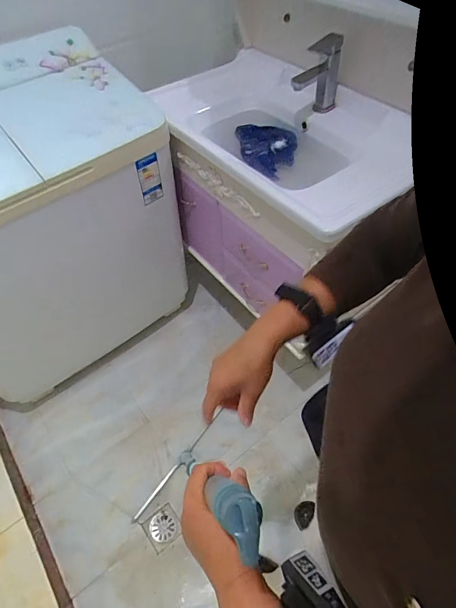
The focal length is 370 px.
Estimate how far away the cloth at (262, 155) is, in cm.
102.2
